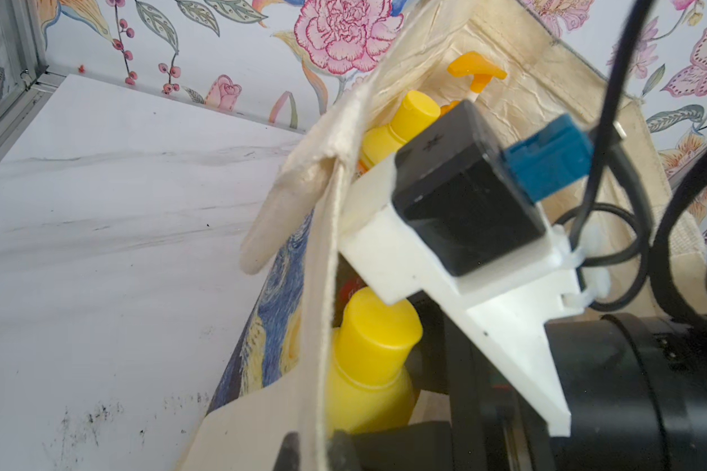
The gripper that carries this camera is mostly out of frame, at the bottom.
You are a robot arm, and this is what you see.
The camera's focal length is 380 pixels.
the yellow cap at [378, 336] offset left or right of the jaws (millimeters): right: 20
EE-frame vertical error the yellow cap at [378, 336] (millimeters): up: 5
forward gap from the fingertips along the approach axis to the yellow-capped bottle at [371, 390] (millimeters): 36
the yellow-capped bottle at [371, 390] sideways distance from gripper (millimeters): right: 19
